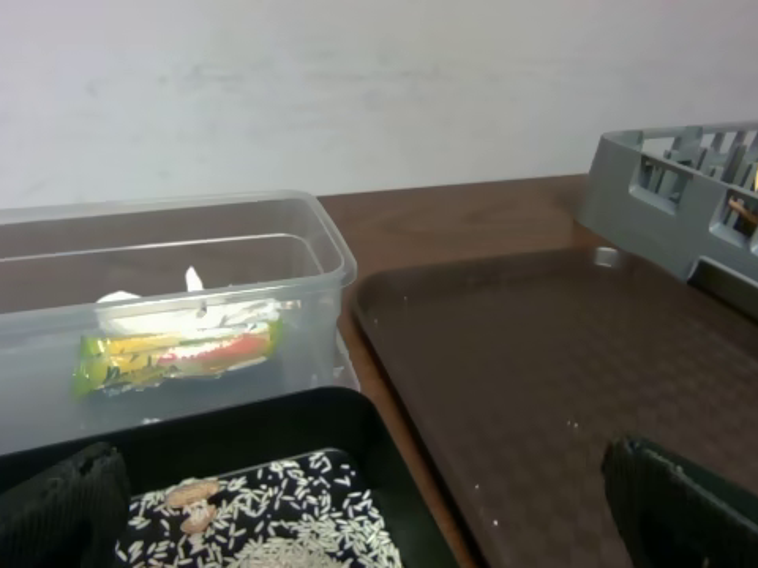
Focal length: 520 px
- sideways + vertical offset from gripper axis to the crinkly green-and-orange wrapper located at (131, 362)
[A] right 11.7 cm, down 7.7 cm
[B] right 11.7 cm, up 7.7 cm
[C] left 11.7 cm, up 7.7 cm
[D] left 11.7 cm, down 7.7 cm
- D
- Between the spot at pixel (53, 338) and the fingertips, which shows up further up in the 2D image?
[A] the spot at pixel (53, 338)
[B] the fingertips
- A
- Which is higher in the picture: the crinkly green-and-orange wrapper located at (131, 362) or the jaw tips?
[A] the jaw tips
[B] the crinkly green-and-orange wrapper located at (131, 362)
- B
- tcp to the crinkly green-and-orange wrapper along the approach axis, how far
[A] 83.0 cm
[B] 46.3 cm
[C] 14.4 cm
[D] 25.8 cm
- C
